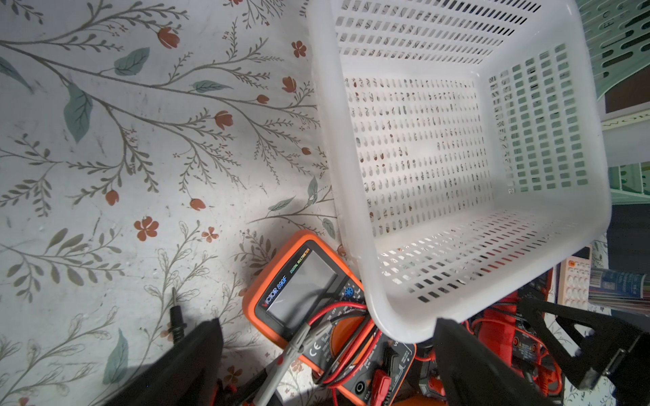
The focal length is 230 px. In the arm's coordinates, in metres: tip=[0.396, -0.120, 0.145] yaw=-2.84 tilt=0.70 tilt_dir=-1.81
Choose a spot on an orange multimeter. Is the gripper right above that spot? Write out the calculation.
Orange multimeter: at (306, 298)
Spot straight below the gripper: (279, 286)
Offset right in the picture ≈ 0.023 m
Offset up in the picture ≈ -0.011 m
Picture right, in the arm's axes = (cos(yaw), sin(yaw)) = (cos(-2.84), sin(-2.84)) = (-0.955, -0.297)
Picture up, in the arm's axes = (-sin(yaw), cos(yaw)) = (0.297, -0.955)
Move = offset right * picture right + offset up * picture up = 0.023 * (-0.955, -0.297) + (-0.011) * (0.297, -0.955) = (-0.025, 0.004) m
Goal = tip + move = (0.396, -0.120) + (-0.025, 0.004) = (0.371, -0.116) m
Distance to move = sqrt((-0.025)^2 + 0.004^2) = 0.025 m
Lined up (within 0.02 m)? 0.025 >= 0.02, so no
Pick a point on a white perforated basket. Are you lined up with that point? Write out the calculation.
White perforated basket: at (439, 158)
Spot straight below the gripper: (279, 286)
Offset right in the picture ≈ 0.218 m
Offset up in the picture ≈ 0.130 m
Picture right, in the arm's axes = (cos(yaw), sin(yaw)) = (cos(-2.84), sin(-2.84)) = (-0.955, -0.297)
Picture up, in the arm's axes = (-sin(yaw), cos(yaw)) = (0.297, -0.955)
Move = offset right * picture right + offset up * picture up = 0.218 * (-0.955, -0.297) + 0.130 * (0.297, -0.955) = (-0.170, -0.189) m
Goal = tip + move = (0.396, -0.120) + (-0.170, -0.189) = (0.226, -0.309) m
Distance to move = sqrt((-0.170)^2 + (-0.189)^2) = 0.254 m
Lined up (within 0.02 m)? 0.254 >= 0.02, so no
